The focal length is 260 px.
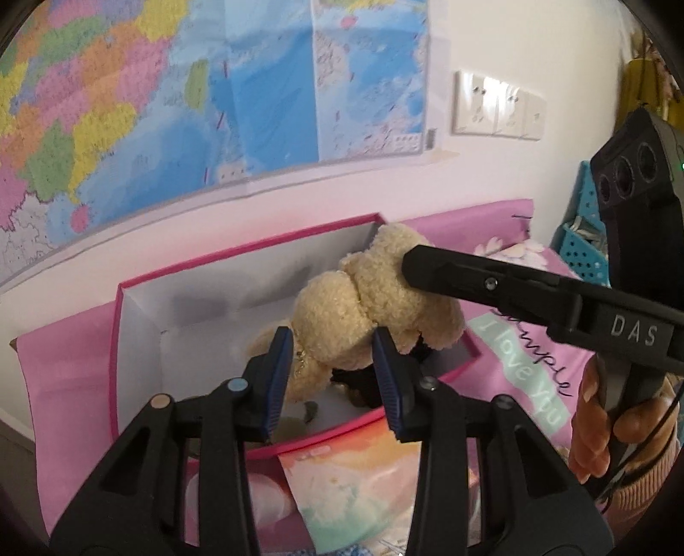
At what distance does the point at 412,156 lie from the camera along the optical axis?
0.287 m

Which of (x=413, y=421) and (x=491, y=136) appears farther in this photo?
(x=491, y=136)

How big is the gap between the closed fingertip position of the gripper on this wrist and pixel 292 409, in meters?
0.118

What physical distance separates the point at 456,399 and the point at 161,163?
10.64 inches

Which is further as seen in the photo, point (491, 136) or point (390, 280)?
point (491, 136)

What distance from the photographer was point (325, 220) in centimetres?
30.7

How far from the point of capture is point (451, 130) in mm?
276

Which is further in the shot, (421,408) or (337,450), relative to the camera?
(337,450)

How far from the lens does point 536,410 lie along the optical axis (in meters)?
0.186

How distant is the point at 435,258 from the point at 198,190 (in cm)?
22.5

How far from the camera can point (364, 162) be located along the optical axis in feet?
0.893

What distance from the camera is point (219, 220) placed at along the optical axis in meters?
0.258

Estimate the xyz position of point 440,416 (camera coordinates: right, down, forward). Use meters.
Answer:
(0.030, 0.041, 0.060)

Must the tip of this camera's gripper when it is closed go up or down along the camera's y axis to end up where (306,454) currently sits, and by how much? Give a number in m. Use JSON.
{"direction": "down", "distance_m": 0.095}

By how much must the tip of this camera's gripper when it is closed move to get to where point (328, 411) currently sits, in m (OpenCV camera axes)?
(-0.002, 0.089, 0.075)

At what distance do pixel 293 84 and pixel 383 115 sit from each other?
0.101 metres

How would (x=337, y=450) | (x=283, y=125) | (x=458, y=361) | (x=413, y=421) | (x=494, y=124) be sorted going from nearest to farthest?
(x=413, y=421) < (x=337, y=450) < (x=458, y=361) < (x=283, y=125) < (x=494, y=124)

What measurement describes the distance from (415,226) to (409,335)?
239mm

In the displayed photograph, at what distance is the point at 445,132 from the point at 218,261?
30.2 cm

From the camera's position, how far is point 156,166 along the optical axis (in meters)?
0.192

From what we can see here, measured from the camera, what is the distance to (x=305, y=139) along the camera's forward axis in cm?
23.4

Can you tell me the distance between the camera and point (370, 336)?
4.52 inches

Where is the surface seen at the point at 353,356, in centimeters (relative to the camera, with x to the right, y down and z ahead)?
(1.0, 4.0, 11.5)

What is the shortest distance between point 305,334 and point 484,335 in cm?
24.3

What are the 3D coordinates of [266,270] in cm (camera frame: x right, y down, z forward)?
(-6.6, 0.2, 26.3)

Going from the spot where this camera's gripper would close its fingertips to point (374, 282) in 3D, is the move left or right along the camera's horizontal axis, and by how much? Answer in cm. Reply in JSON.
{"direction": "right", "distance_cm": 1.9}

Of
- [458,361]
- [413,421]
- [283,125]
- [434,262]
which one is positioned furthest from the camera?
[283,125]
